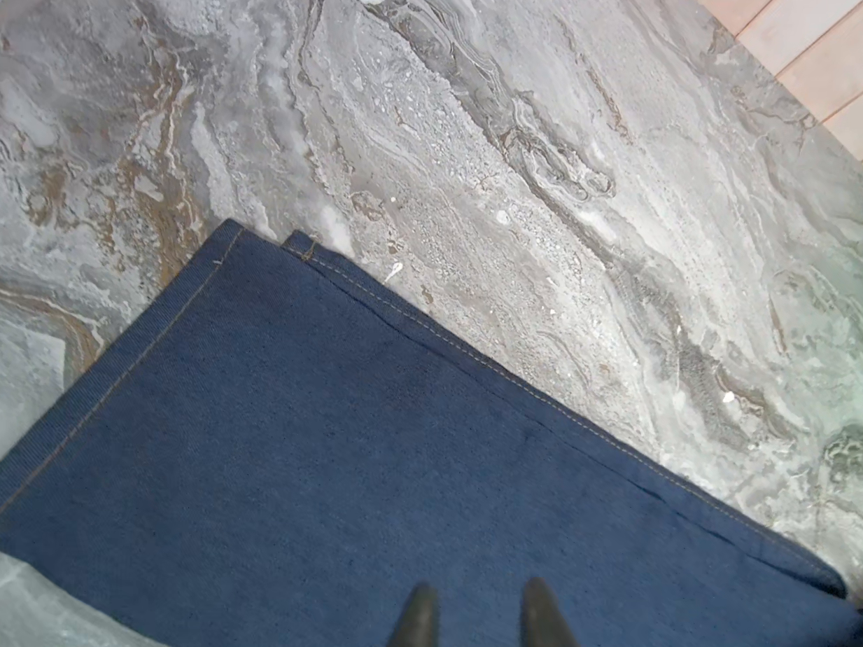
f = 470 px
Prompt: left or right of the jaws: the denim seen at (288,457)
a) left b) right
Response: a

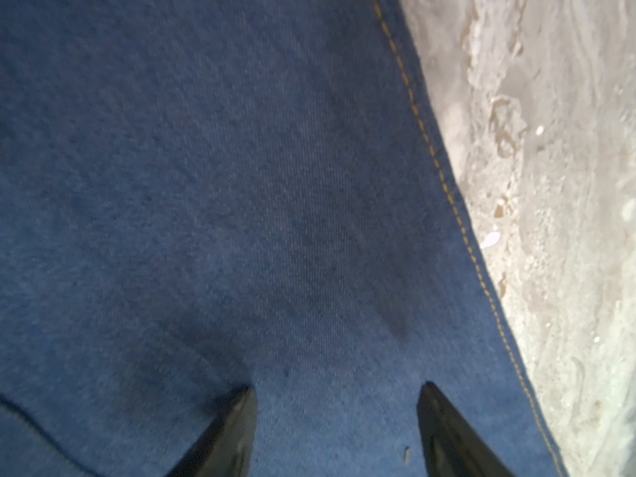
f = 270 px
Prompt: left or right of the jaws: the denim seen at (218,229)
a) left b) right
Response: a

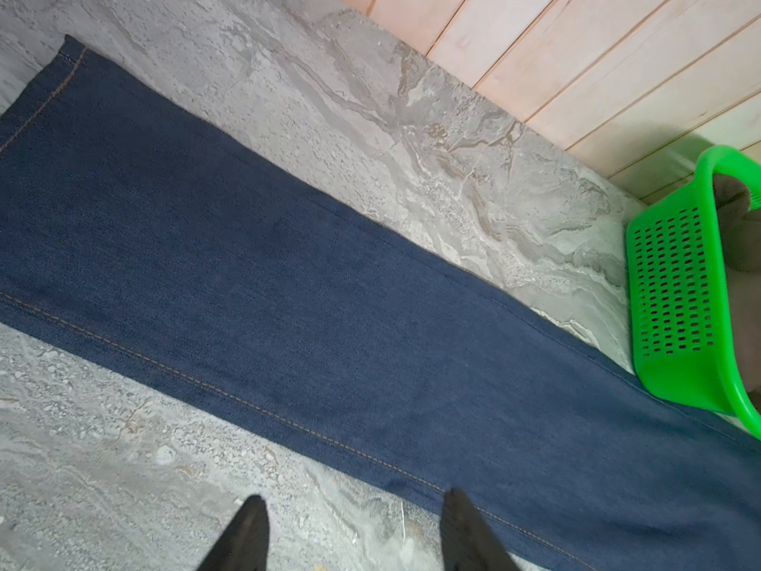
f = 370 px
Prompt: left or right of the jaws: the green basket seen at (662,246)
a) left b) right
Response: b

